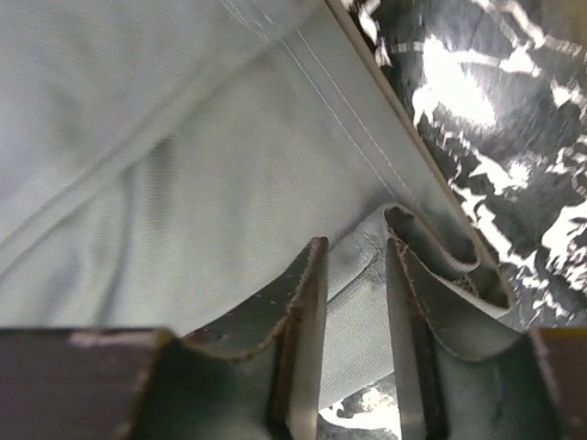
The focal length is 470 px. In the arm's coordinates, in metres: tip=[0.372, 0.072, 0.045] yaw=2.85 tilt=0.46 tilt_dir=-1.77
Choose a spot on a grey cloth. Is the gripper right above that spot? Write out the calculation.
Grey cloth: pixel (185, 116)
Spot straight below the gripper: (361, 201)
Gap right in the image ≈ -0.064 m
Gap up in the image ≈ 0.035 m
Image right, in the arm's axes = (cos(yaw), sin(yaw)) = (cos(2.85), sin(2.85)) = (-0.958, 0.287)
Image up, in the arm's axes = (-sin(yaw), cos(yaw)) = (-0.287, -0.958)
Move = gap right × image right + gap up × image up = -0.064 × (-0.958, 0.287) + 0.035 × (-0.287, -0.958) = (0.051, -0.052) m
Target = tip + move = (0.372, 0.072) + (0.051, -0.052) = (0.423, 0.020) m
Distance to move = √(0.051² + (-0.052)²) = 0.073 m
Lined up (within 0.02 m)? 0.073 ≥ 0.02, so no
